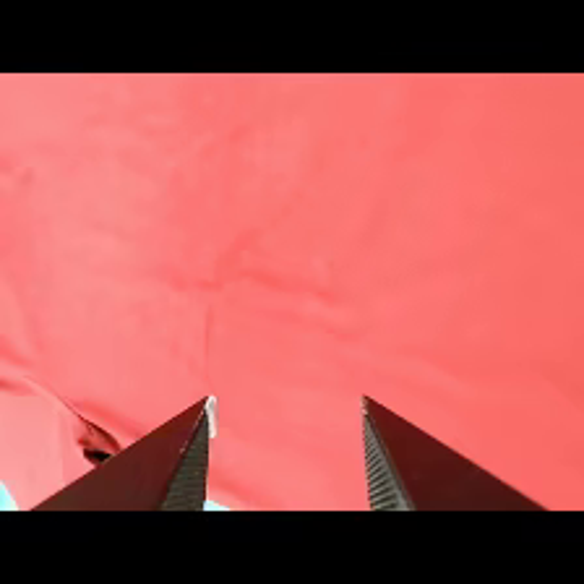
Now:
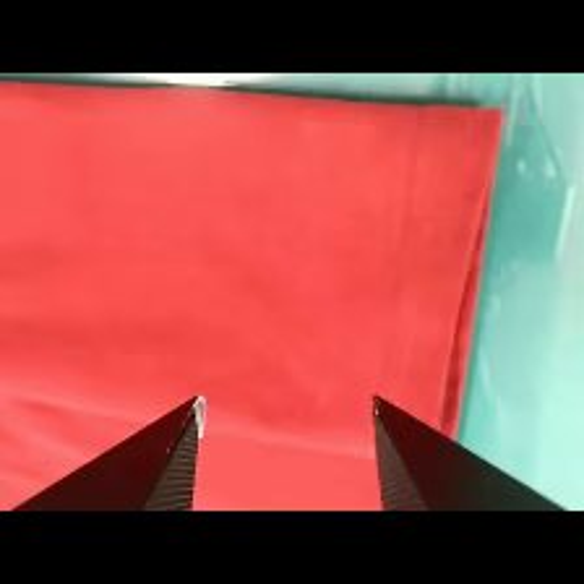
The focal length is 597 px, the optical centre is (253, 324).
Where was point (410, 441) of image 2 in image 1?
on the gripper
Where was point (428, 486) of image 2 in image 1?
on the gripper
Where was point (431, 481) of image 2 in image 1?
on the gripper
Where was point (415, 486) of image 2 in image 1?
on the gripper
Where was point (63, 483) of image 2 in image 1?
on the gripper
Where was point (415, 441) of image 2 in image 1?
on the gripper
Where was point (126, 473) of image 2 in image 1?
on the gripper
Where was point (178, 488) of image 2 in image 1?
on the gripper
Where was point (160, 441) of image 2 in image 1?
on the gripper
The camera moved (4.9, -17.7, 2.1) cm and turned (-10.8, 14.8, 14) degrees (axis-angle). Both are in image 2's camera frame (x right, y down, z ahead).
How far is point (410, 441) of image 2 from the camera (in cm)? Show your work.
Same point in image 1: it moves with the camera, so can't triangulate
Estimated depth ≈ 14.4 cm
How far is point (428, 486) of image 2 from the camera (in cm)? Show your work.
Same point in image 1: it moves with the camera, so can't triangulate
Estimated depth ≈ 13.2 cm
